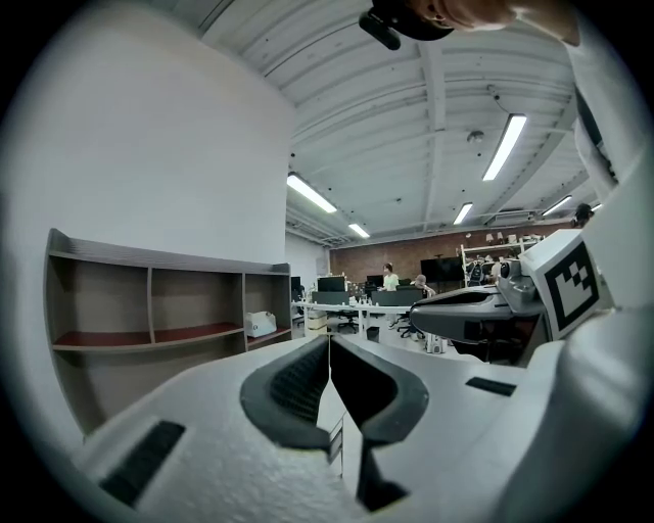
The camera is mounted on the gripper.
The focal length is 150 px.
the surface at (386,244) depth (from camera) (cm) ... 466
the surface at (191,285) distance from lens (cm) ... 45
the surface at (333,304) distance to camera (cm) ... 279
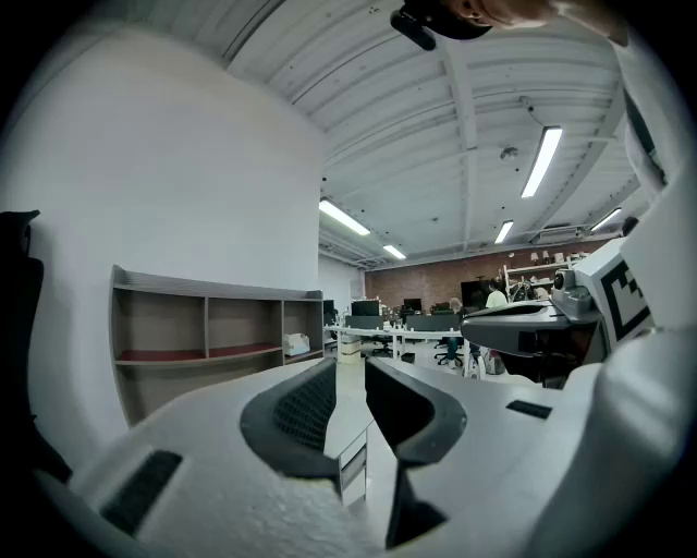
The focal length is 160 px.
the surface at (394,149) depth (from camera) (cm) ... 154
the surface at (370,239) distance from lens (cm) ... 368
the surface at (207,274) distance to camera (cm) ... 53
